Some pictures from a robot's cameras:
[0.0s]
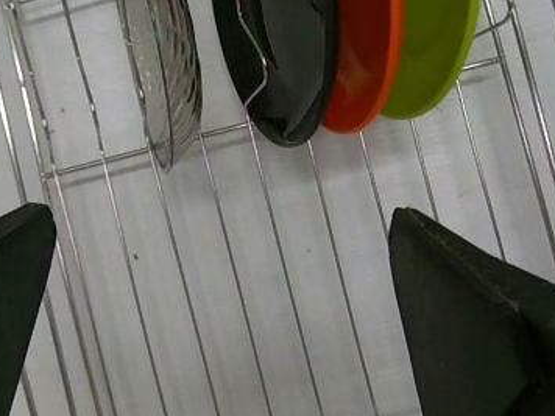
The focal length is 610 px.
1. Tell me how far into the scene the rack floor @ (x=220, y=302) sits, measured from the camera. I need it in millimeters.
~387 millimetres.
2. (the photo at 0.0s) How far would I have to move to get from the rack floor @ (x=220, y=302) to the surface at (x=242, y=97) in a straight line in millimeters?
~130 millimetres.
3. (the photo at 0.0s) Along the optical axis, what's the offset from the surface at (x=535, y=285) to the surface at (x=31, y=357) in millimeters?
~297 millimetres.
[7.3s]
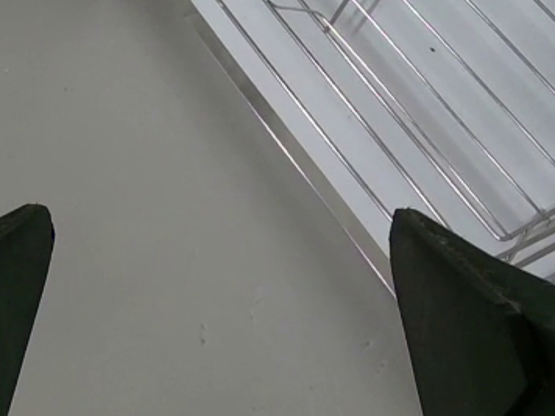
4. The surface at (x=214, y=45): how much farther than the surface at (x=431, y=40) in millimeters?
~186 millimetres.
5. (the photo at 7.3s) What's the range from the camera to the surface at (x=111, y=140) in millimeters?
~562 millimetres.
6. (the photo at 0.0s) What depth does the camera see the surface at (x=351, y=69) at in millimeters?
~270 millimetres.
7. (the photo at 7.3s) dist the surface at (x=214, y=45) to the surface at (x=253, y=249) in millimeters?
~207 millimetres.
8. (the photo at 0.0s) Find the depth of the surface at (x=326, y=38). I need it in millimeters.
~240 millimetres.
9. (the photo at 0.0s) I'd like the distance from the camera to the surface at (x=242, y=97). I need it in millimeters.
~347 millimetres.
